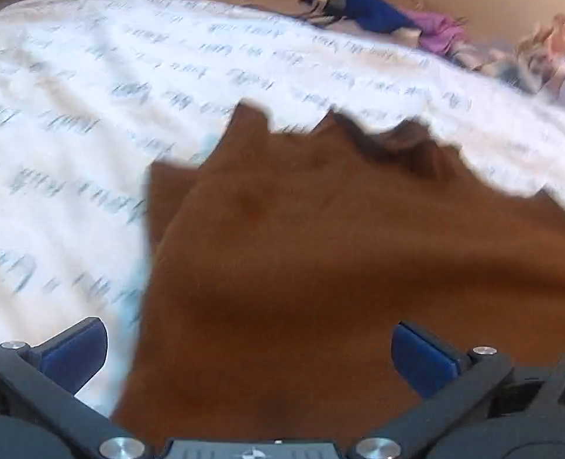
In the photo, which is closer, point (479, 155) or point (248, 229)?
point (248, 229)

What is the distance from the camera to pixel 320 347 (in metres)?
0.210

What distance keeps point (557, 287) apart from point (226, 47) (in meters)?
0.396

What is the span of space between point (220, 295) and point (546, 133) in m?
0.572

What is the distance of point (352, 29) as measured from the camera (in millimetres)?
895

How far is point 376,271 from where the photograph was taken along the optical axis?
25.8cm

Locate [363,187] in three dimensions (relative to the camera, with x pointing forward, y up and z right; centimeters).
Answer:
(32.0, 3.1, 6.0)

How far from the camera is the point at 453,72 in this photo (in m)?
0.570

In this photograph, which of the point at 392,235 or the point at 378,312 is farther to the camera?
the point at 392,235

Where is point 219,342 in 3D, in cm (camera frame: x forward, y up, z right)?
(19.4, -5.2, -2.8)

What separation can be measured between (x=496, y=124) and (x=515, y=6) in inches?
69.80

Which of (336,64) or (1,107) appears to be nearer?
(1,107)

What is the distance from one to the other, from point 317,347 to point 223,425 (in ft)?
0.207

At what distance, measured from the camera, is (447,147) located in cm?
38.6

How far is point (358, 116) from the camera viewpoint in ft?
1.374

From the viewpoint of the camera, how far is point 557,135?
56.1 cm

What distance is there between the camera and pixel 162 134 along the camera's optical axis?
0.300 meters

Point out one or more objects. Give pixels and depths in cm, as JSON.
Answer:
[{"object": "brown knit garment", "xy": [381, 279], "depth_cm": 25.3}]
